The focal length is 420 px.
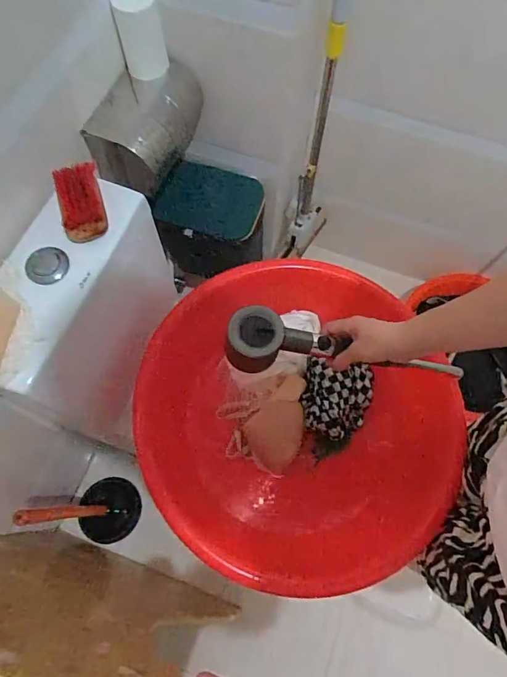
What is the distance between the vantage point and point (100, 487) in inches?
45.25

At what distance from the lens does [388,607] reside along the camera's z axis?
44.35 inches

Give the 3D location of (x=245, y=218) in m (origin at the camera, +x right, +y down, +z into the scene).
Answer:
(-0.019, -0.276, 0.971)

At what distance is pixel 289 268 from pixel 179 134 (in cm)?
36.5

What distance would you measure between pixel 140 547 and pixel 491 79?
141.7cm

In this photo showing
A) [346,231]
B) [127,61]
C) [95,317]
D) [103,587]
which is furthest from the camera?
[346,231]

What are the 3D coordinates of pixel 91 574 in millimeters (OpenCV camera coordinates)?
(-391, 570, 1020)

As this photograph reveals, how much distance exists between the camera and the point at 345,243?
1372 millimetres

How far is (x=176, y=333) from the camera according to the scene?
0.780m

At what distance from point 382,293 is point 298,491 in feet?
1.315

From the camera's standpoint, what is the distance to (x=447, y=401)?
788 mm

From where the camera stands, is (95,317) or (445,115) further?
(445,115)

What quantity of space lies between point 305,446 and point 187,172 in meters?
0.594

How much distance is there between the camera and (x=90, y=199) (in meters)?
0.602

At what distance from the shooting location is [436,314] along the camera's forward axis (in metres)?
0.472

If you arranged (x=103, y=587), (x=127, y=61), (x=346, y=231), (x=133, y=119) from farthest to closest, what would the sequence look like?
1. (x=346, y=231)
2. (x=103, y=587)
3. (x=133, y=119)
4. (x=127, y=61)

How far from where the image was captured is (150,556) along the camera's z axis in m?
1.116

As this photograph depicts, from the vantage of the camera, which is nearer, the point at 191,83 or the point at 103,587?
the point at 191,83

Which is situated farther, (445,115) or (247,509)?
(445,115)

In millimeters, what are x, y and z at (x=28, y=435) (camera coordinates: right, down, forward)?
(-567, 245, 1064)

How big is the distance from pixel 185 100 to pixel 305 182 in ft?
1.253

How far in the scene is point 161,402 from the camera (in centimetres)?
77.7

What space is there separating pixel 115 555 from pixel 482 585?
903 mm
